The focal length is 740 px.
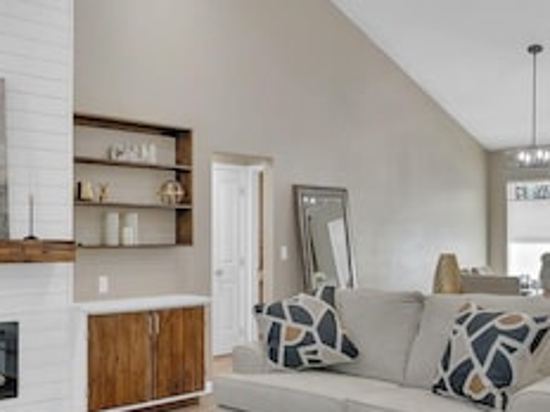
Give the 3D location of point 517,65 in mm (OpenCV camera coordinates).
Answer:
(2337, -1395, 8388)

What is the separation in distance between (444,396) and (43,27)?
325cm

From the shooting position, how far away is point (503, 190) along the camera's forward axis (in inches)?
415

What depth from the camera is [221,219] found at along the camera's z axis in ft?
24.8

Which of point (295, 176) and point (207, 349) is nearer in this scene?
point (207, 349)

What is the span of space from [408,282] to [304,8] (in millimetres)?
3344

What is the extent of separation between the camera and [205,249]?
6.20 metres

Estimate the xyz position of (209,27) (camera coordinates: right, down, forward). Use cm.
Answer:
(-58, -149, 635)

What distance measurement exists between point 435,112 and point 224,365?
425 cm

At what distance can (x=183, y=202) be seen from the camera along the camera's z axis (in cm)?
591

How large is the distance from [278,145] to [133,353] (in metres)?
2.75

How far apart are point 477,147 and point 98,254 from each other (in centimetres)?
643

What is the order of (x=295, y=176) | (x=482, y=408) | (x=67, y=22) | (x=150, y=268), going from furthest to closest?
(x=295, y=176) > (x=150, y=268) > (x=67, y=22) > (x=482, y=408)

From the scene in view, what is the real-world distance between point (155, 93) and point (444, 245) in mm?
4979

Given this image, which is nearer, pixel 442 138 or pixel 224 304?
pixel 224 304

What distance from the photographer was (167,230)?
592 centimetres

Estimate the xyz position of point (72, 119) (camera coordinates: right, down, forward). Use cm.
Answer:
(-139, -60, 493)

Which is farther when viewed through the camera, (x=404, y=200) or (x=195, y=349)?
(x=404, y=200)

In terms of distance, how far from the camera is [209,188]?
20.4 ft

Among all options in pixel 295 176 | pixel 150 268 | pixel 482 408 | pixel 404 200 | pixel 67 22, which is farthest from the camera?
pixel 404 200

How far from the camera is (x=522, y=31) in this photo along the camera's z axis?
768 cm

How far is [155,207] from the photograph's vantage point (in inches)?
226

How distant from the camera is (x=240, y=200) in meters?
7.68
